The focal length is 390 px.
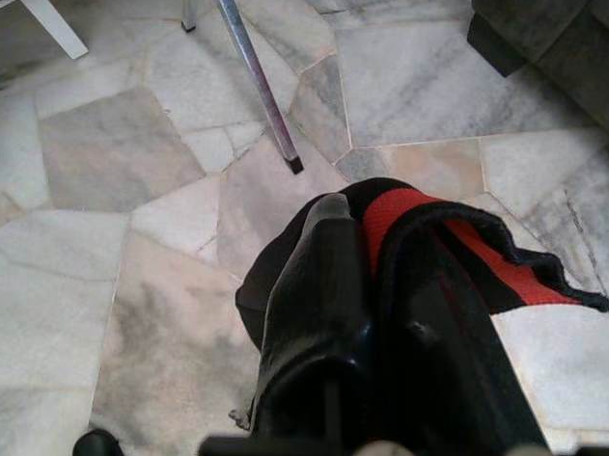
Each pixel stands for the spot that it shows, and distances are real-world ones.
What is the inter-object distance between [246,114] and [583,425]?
30.60 inches

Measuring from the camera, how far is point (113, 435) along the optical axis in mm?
606

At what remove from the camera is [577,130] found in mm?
748

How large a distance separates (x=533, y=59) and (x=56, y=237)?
90.9 centimetres

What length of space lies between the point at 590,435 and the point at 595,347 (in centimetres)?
13.4

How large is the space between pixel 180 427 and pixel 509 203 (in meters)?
0.674

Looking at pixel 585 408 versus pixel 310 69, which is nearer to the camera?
pixel 585 408

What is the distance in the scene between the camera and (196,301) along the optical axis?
661 millimetres

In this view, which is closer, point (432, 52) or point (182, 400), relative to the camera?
point (182, 400)

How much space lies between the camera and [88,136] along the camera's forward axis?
29.63 inches

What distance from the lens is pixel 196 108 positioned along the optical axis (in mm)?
763

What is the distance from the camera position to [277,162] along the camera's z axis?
0.729m

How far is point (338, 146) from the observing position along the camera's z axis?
739mm

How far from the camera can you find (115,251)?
0.687 meters

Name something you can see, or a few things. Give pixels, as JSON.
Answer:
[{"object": "red hanger", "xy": [411, 215]}]

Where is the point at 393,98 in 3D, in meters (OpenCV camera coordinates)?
(0.175, -0.255, 0.766)

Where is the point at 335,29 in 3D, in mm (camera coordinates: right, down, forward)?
(65, -417, 812)
